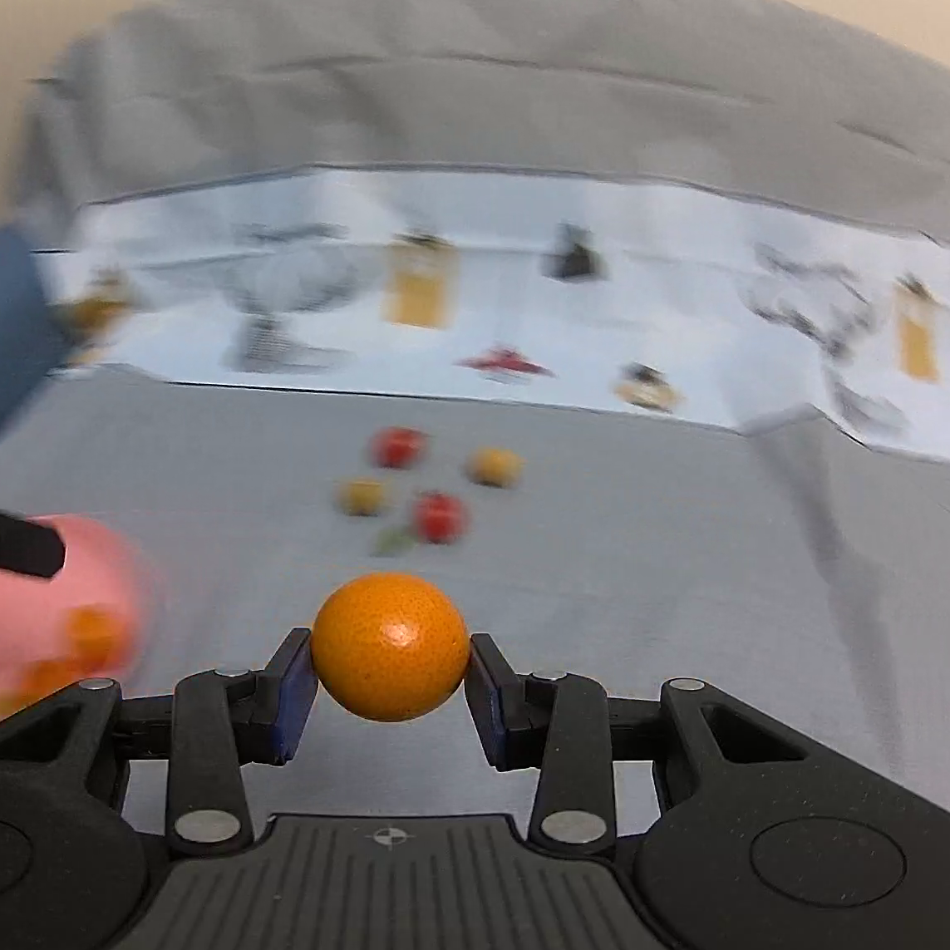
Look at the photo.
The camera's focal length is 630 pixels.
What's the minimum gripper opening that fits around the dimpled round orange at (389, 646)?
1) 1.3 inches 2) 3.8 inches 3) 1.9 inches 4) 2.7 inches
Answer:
1
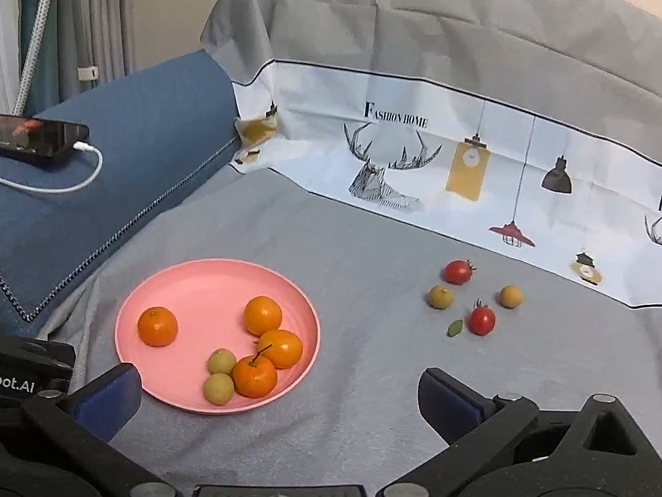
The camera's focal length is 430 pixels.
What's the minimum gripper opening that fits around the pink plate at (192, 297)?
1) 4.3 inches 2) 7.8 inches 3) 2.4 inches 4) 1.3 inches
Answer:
2
